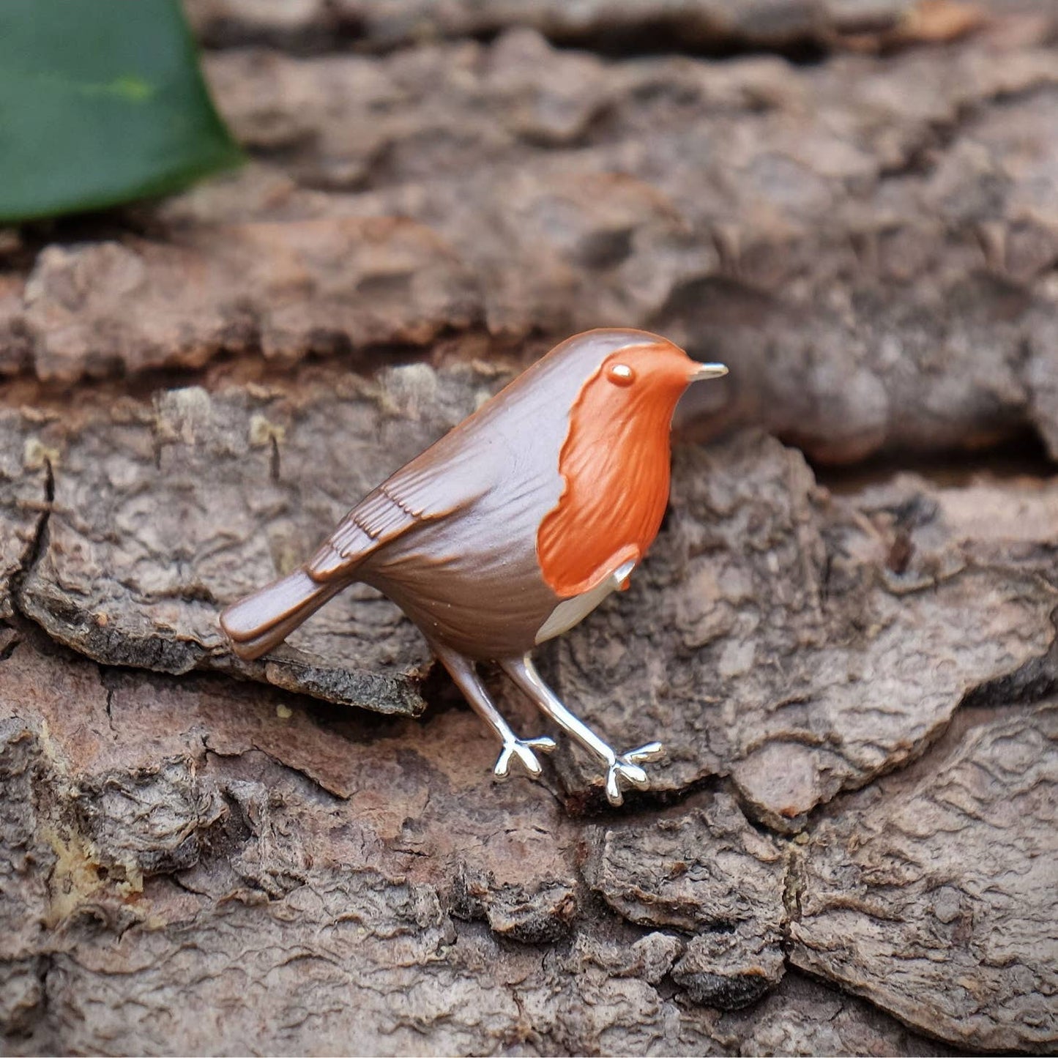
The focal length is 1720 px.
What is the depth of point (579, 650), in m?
0.14
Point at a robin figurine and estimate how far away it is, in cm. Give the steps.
Pixel: (512, 528)
Edge pixels: (241, 655), (690, 359)
Size in pixels = √((690 − 241)² + (655 − 359)²) = 538 px
True size ≈ 4.0 cm
Distance = focal length × true size / size in pixels = 1720 × 4.0 / 538 = 12.8 cm
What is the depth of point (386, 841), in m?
0.13
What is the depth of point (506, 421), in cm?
12.9
